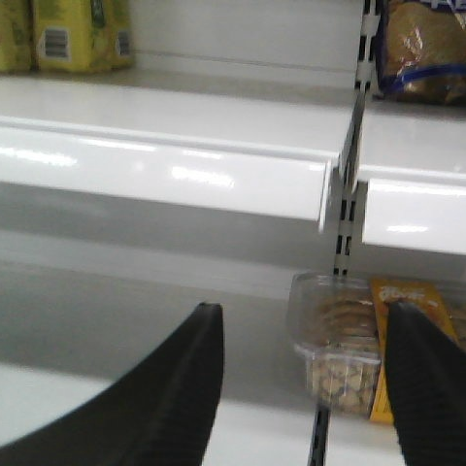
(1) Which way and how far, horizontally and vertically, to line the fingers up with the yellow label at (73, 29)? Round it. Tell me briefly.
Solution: Shift it 0.21 m left and 0.07 m up.
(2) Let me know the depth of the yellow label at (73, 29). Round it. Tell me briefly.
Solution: I'd say 0.45 m.
